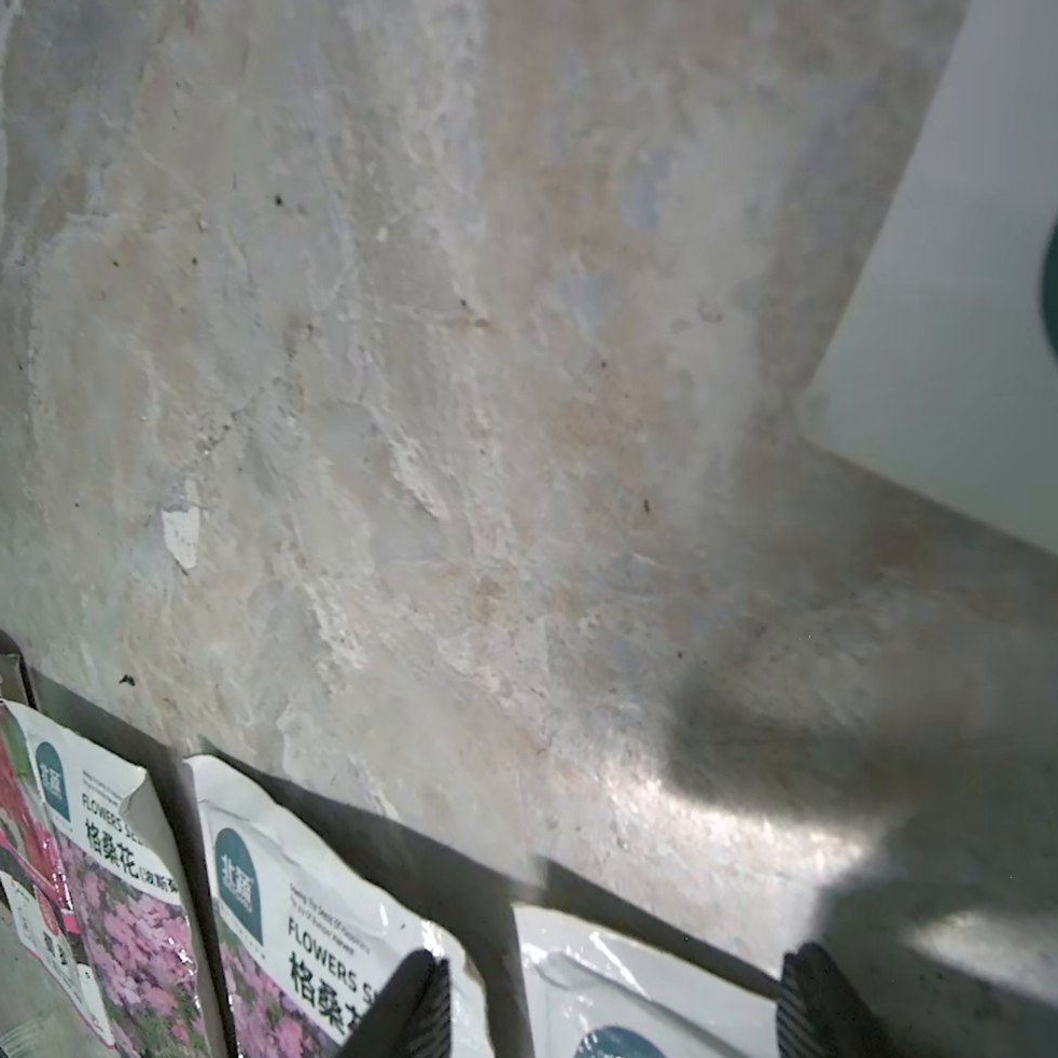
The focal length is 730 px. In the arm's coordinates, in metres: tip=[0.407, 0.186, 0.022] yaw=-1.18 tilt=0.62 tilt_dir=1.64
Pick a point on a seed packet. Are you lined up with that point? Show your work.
Seed packet: at (316, 936)
Where the gripper would land if lowered straight down: (671, 900)
Offset right in the picture ≈ -0.084 m
Offset up in the picture ≈ -0.043 m
Picture right, in the arm's axes = (cos(yaw), sin(yaw)) = (cos(-1.18), sin(-1.18)) = (0.381, -0.925)
Picture up, in the arm's axes = (-sin(yaw), cos(yaw)) = (0.925, 0.381)
Move = offset right * picture right + offset up * picture up = -0.084 * (0.381, -0.925) + (-0.043) * (0.925, 0.381) = (-0.072, 0.061) m
Target = tip + move = (0.407, 0.186) + (-0.072, 0.061) = (0.335, 0.247) m
Distance to move = sqrt((-0.072)^2 + 0.061^2) = 0.094 m
Lined up (within 0.02 m)? 0.094 >= 0.02, so no
